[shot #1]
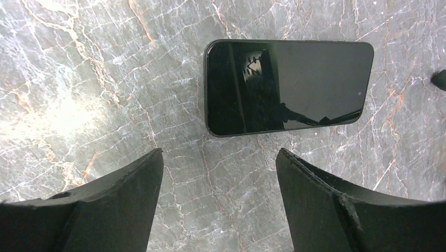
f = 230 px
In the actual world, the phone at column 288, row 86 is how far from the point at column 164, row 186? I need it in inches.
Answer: about 5 inches
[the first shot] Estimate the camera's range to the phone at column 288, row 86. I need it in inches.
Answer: about 7 inches
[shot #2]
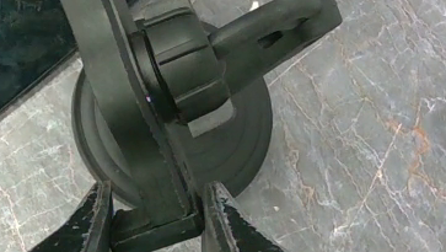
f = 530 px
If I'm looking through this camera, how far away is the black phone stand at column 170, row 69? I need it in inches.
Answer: about 5 inches
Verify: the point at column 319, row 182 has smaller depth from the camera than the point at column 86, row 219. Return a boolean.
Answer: false
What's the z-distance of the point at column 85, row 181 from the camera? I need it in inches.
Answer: about 11 inches
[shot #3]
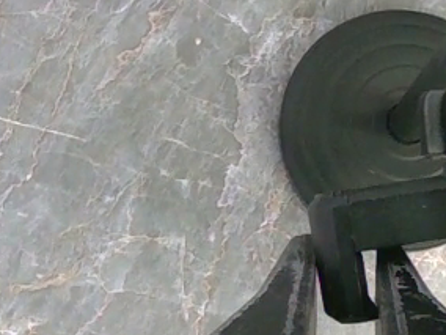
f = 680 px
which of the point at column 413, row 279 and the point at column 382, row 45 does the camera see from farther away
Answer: the point at column 382, row 45
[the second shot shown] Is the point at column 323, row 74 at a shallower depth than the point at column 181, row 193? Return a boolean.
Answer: false
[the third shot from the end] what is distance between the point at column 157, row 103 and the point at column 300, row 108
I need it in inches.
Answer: about 5 inches
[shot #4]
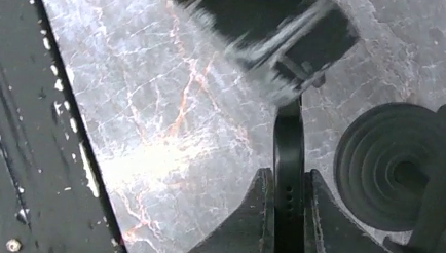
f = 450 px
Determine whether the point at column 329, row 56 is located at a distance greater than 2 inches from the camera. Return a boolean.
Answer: true
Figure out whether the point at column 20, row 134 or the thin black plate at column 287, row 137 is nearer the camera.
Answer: the thin black plate at column 287, row 137
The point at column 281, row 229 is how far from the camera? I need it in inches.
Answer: about 4 inches
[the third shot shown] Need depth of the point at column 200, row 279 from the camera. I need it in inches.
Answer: about 12 inches
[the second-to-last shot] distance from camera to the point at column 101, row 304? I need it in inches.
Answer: about 12 inches
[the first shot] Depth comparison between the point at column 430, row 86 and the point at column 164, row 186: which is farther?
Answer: the point at column 430, row 86
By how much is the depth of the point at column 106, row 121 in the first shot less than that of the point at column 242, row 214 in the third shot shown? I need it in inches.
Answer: 6 inches
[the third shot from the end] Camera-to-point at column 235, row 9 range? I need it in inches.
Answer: about 13 inches
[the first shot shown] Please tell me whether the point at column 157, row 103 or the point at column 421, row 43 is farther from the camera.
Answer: the point at column 421, row 43
